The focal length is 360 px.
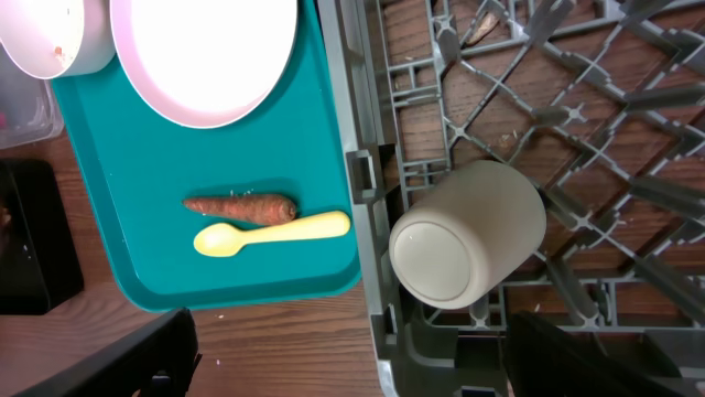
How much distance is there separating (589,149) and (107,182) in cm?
45.1

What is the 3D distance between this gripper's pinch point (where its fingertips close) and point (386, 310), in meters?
0.123

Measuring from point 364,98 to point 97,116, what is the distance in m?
0.324

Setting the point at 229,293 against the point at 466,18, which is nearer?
the point at 466,18

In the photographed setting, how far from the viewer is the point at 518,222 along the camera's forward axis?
19.2cm

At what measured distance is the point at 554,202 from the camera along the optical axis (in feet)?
0.679

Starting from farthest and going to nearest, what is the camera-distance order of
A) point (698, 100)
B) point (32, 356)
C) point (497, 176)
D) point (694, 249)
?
point (32, 356), point (694, 249), point (497, 176), point (698, 100)

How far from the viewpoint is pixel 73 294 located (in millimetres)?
427

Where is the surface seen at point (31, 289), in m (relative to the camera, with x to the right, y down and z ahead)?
(-0.427, 0.125, 0.475)

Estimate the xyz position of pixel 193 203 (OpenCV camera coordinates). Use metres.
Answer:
(-0.148, 0.006, 0.339)

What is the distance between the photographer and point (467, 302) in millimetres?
175

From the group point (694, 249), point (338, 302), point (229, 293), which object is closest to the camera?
point (694, 249)

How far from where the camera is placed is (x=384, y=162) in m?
0.280

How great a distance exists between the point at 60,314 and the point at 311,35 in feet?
1.612

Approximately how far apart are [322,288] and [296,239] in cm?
4.9

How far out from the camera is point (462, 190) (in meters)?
0.196

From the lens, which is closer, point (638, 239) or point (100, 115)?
point (638, 239)

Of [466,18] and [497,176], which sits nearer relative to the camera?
[497,176]

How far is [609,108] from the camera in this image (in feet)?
0.772

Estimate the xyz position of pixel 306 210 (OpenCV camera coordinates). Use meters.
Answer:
(-0.038, 0.012, 0.320)

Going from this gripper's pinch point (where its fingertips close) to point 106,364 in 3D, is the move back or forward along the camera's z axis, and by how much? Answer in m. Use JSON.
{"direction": "back", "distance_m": 0.031}

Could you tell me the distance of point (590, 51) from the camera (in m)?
0.229

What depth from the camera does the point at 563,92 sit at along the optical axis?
22.8 cm

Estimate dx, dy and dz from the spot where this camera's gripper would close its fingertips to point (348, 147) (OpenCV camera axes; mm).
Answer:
(0, -62, 99)

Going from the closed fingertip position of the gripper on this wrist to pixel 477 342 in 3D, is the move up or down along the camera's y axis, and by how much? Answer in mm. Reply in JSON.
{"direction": "down", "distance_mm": 73}

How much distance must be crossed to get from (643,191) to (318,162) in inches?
8.89

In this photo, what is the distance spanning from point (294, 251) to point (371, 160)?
0.154 meters
